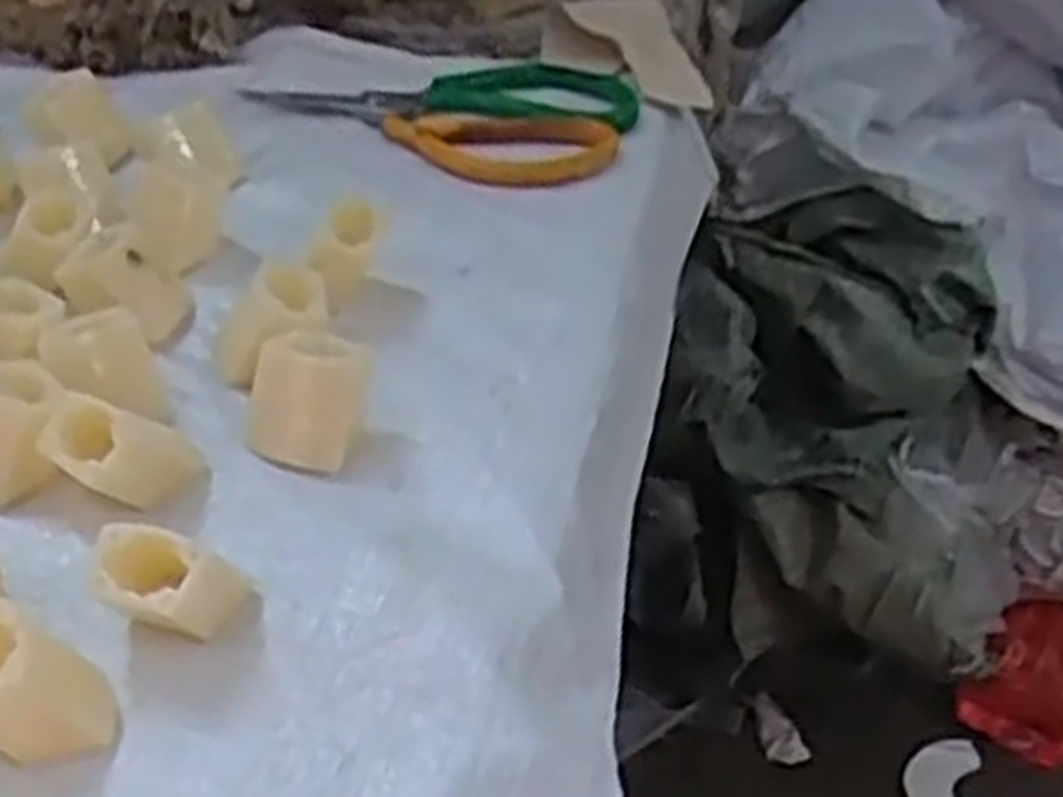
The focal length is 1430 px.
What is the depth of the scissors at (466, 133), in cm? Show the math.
Opposite edges: (242, 94), (638, 94)
Actual size across the line of sight ≈ 18.4 cm
Apparent size = 638 - 242 = 396 px
Distance = focal length * actual size / apparent size = 1430 * 18.4 / 396 = 66.4 cm
